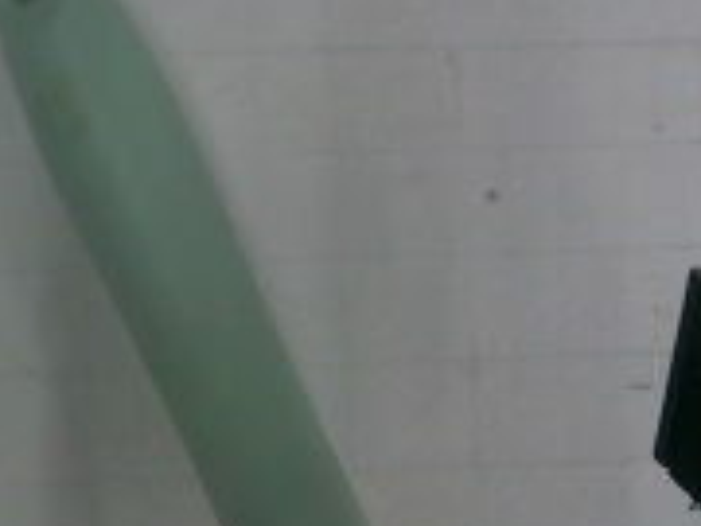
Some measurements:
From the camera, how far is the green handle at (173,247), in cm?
I'd estimate 13.0 centimetres.

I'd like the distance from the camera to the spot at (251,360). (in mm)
Roughly 131 millimetres.

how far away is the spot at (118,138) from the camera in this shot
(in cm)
About 13.0 centimetres from the camera.

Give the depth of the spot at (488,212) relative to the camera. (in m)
0.168 metres, roughly.

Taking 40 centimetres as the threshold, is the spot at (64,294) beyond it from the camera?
No.

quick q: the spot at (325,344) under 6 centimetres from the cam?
No.

